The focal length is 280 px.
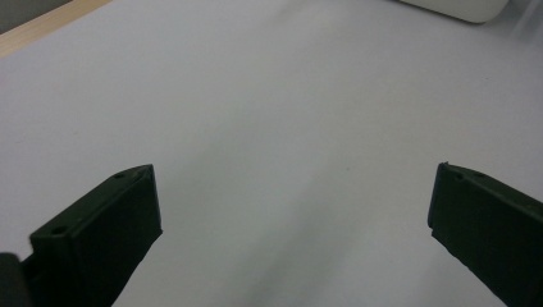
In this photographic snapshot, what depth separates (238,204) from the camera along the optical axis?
190mm

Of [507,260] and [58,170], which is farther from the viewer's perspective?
[58,170]

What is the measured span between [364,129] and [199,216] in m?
0.140

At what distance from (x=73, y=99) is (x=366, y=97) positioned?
0.866ft

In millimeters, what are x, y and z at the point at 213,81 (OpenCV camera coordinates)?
(-54, -68, 259)

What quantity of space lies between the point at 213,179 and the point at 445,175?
152 mm

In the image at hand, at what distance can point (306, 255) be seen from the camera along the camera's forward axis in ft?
0.555

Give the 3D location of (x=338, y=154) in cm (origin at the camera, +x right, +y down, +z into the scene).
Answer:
(5.0, 0.0, 20.8)

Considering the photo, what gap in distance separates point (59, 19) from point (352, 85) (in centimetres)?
38.2

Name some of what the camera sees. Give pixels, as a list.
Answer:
- long white bin (462, 9)

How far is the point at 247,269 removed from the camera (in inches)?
6.55

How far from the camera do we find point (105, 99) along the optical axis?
25.2 centimetres

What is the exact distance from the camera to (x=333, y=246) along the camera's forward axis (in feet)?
0.562

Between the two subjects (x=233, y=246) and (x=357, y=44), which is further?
(x=357, y=44)

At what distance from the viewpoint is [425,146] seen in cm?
20.7

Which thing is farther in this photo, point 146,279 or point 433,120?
point 433,120

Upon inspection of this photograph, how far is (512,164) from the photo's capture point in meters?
0.195

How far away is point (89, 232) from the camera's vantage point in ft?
0.195
